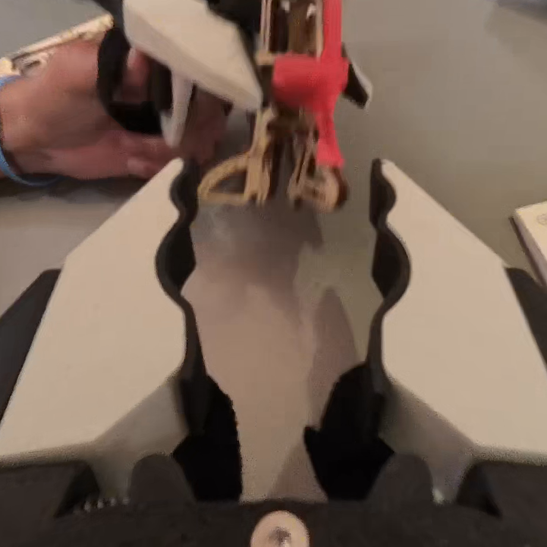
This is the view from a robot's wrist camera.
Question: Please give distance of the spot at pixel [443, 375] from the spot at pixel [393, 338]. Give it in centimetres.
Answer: 0.9 cm

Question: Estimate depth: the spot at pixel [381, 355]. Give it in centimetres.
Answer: Looks like 7.6 cm.

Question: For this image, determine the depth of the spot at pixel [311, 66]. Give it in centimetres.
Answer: Estimated at 12.8 cm.

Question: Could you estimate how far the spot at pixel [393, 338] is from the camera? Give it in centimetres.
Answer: That's 7.9 cm.

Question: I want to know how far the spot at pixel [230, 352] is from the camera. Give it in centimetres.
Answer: I'd estimate 22.3 cm.

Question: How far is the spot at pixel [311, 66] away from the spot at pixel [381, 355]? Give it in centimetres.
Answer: Looks like 8.9 cm.

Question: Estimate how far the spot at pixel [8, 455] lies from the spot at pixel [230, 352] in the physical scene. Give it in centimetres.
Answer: About 15.8 cm apart.

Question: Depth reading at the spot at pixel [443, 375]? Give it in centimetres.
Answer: Roughly 7.3 cm from the viewpoint.

